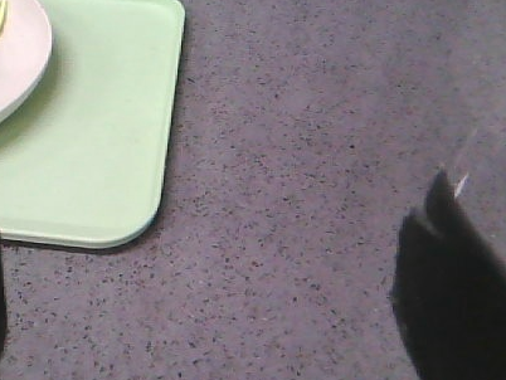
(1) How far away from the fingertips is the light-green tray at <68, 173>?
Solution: About 10.6 in.
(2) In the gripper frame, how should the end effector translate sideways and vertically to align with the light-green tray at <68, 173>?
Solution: Left 2.9 in, down 4.0 in.
